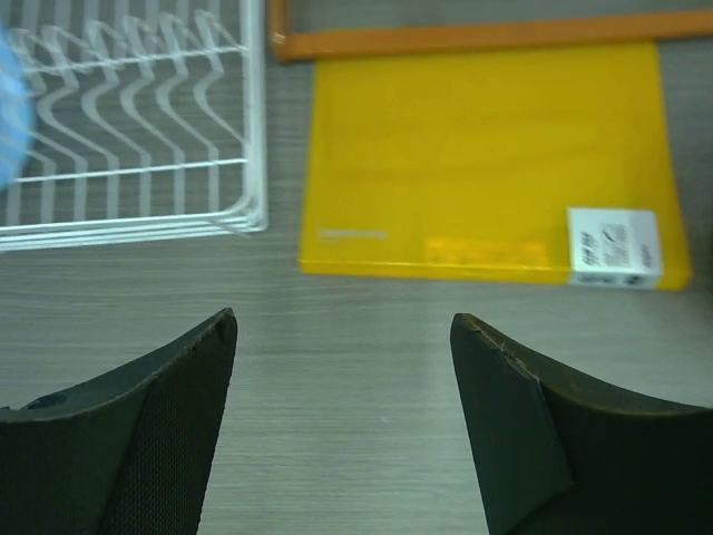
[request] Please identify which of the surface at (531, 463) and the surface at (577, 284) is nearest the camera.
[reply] the surface at (531, 463)
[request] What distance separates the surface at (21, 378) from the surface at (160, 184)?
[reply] approximately 20.5cm
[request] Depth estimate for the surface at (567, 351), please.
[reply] approximately 35.4cm
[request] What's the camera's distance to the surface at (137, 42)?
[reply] approximately 42.3cm
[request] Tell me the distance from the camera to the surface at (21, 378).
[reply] approximately 37.2cm
